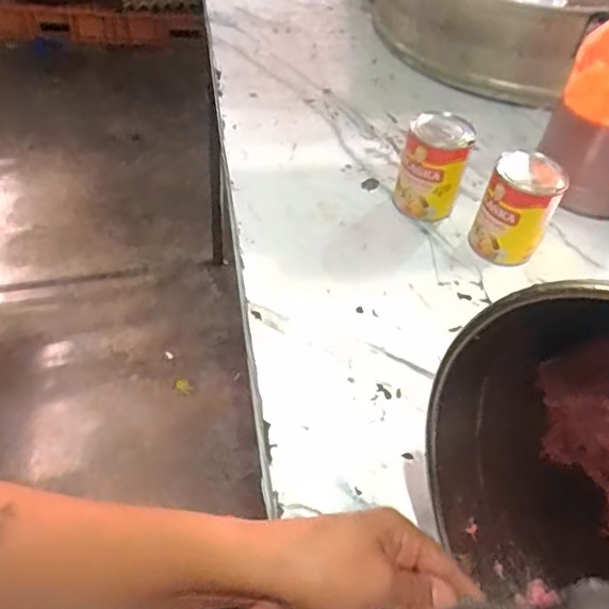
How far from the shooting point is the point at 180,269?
1641 mm

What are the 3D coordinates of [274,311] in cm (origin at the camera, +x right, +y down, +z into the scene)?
(-3.0, 0.7, 59.2)

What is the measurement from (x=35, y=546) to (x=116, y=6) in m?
2.718

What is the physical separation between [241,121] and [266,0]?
0.449 metres

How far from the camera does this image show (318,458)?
48.8 cm

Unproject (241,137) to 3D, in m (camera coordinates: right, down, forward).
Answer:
(-0.084, -0.222, 0.801)

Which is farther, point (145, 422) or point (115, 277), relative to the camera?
point (115, 277)

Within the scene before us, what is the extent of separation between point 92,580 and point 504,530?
28.5 centimetres

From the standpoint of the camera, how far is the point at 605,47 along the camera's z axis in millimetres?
639

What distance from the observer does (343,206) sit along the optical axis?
721 mm

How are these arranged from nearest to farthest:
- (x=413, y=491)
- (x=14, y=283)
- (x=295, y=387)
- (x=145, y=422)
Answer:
(x=413, y=491) < (x=295, y=387) < (x=145, y=422) < (x=14, y=283)

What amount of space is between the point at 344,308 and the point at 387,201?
18.8cm

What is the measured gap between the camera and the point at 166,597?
0.981 ft

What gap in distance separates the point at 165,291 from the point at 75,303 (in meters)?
0.225

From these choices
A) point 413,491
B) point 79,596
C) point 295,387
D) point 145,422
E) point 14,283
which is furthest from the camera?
point 14,283

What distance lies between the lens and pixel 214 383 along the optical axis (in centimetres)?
138.4

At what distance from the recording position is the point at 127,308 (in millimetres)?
1529

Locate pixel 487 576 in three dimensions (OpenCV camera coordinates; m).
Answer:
(0.125, 0.187, 0.414)

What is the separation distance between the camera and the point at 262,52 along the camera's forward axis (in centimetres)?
100.0

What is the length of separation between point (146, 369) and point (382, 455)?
1.006 meters

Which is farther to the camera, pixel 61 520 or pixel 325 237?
pixel 325 237

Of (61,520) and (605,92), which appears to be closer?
(61,520)

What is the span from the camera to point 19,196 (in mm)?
1751
